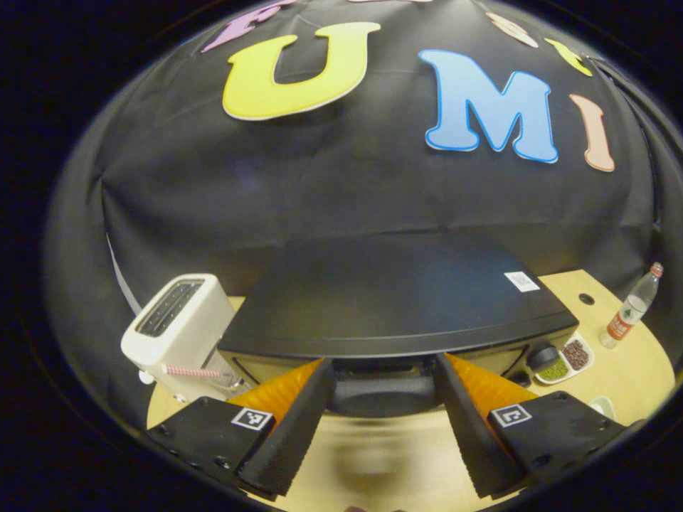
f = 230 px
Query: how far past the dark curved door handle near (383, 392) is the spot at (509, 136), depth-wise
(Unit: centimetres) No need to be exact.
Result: 19
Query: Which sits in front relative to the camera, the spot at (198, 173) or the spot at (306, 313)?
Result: spot at (306, 313)
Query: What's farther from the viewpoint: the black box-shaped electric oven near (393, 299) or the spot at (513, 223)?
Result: spot at (513, 223)
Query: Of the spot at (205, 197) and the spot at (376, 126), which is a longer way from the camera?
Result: spot at (205, 197)
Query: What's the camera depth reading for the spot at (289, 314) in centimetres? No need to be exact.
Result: 21
